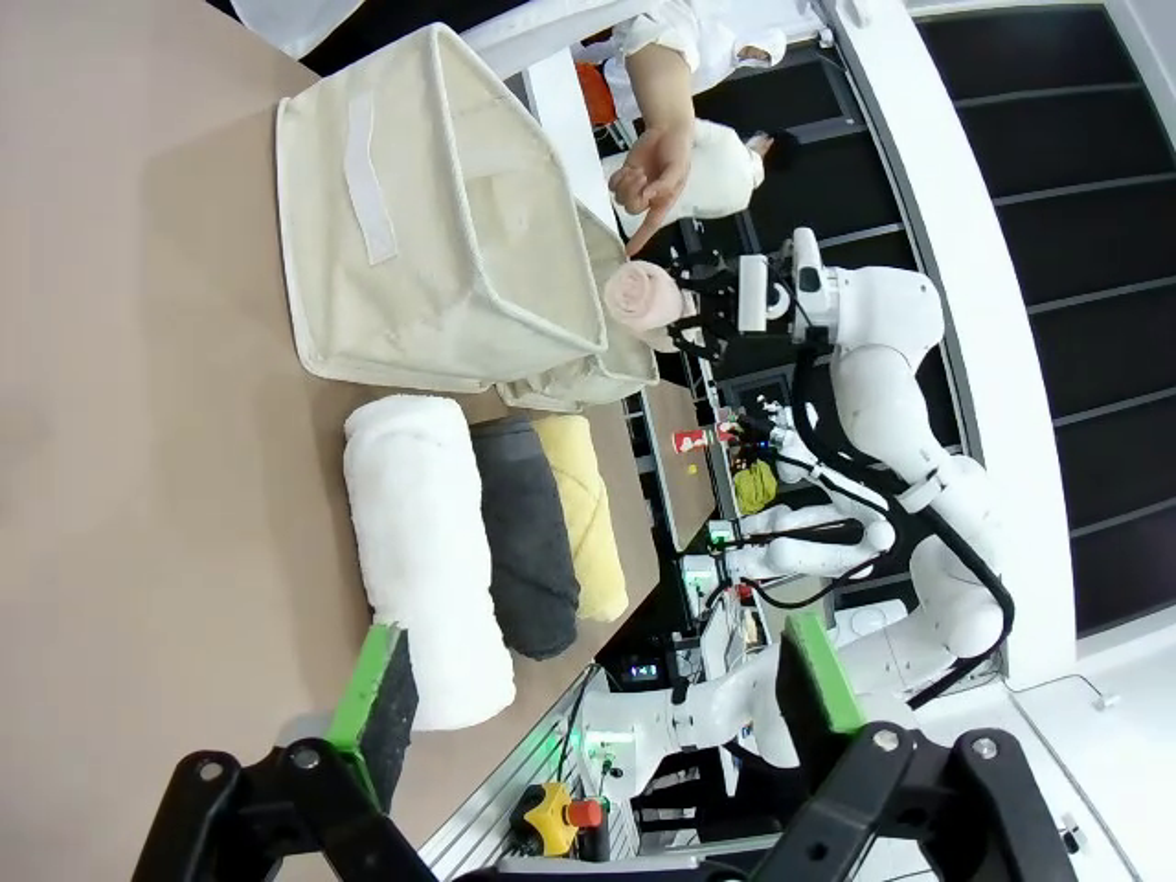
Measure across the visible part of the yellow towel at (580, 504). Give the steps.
Actual span ≈ 22.1 cm
Opposite edges: (560, 416), (608, 620)
Span in pixels = √((608 - 560)² + (620 - 416)²) = 210 px
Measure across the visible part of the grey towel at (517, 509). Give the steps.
Actual span ≈ 20.3 cm
Opposite edges: (498, 421), (549, 657)
Span in pixels = √((549 - 498)² + (657 - 421)²) = 241 px
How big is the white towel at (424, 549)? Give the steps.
Actual span ≈ 20.7 cm
Opposite edges: (398, 395), (456, 728)
Span in pixels = √((456 - 398)² + (728 - 395)²) = 338 px
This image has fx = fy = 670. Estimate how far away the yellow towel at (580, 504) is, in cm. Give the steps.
Distance = focal length × actual span / span in pixels = 670 × 22.1 / 210 = 70.5 cm
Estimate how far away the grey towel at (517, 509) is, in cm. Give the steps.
Distance = focal length × actual span / span in pixels = 670 × 20.3 / 241 = 56.4 cm
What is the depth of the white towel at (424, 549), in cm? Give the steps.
Distance = focal length × actual span / span in pixels = 670 × 20.7 / 338 = 41.0 cm
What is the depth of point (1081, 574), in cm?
333.6
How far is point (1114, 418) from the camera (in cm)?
319.9
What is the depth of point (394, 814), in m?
0.373
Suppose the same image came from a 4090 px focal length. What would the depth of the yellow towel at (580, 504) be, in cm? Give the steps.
Distance = focal length × actual span / span in pixels = 4090 × 22.1 / 210 = 430.4 cm
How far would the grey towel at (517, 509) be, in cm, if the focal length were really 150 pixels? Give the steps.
Distance = focal length × actual span / span in pixels = 150 × 20.3 / 241 = 12.6 cm
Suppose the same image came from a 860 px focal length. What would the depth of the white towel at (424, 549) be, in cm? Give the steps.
Distance = focal length × actual span / span in pixels = 860 × 20.7 / 338 = 52.7 cm
